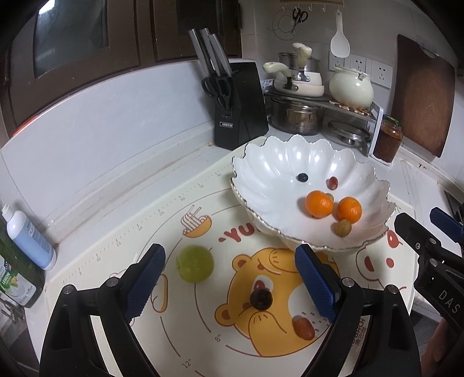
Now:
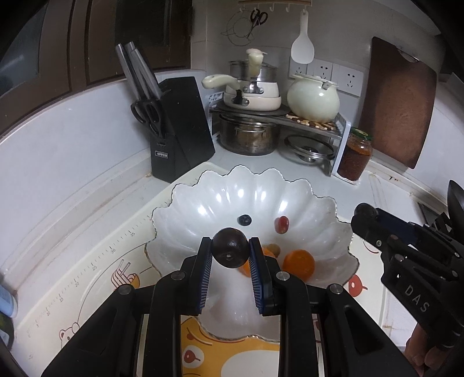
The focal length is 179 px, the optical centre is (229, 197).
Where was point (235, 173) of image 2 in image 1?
[293, 141]
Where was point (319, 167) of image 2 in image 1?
[358, 149]
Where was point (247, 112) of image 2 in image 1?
[296, 96]
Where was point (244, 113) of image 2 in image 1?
[294, 97]
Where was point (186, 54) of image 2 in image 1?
[237, 45]
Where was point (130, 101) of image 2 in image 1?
[198, 78]
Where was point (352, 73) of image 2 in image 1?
[383, 67]
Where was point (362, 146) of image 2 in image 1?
[393, 131]
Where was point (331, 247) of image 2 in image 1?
[372, 200]
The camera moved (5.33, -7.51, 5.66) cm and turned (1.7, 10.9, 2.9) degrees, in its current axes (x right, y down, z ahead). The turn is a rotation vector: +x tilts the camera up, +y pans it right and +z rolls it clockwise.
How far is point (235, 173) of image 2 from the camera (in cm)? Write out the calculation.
Match in image 1: (293, 141)
Lens distortion: too large to triangulate
Estimated depth ≈ 32.7 cm
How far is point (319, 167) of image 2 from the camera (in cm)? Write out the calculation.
Match in image 1: (358, 149)
Lens distortion: too large to triangulate
Estimated depth ≈ 50.0 cm
